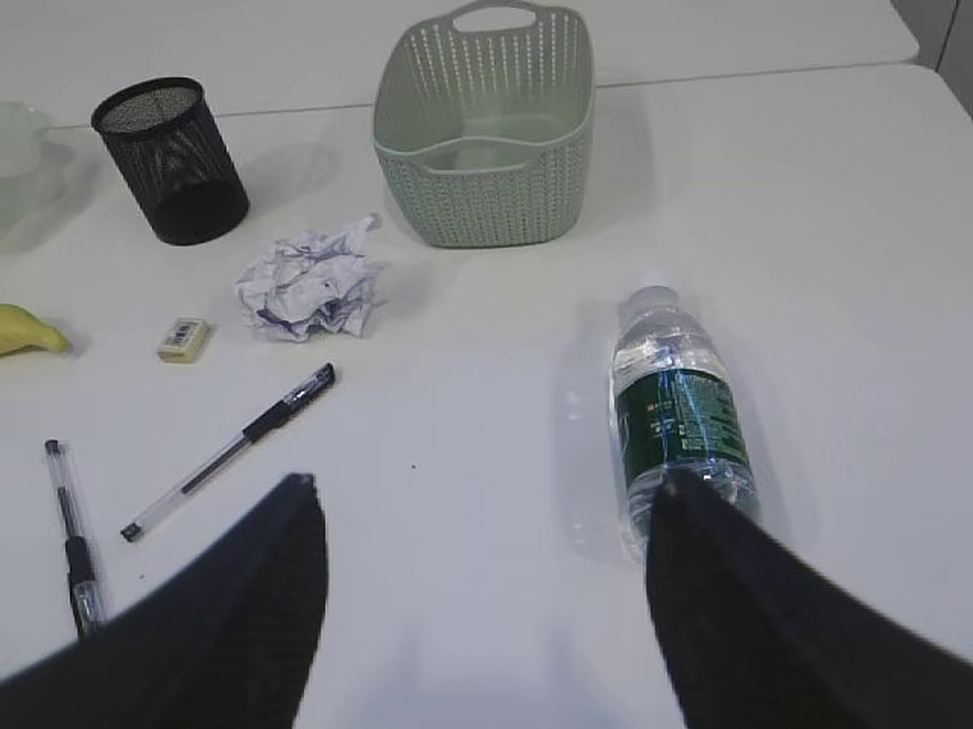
The left/right gap between the gripper fingers and the bottle at pixel (671,388) measures 97 mm right.
Moving straight along its axis, the tool tip reaches the level of the bottle at pixel (671,388) after 224 mm.
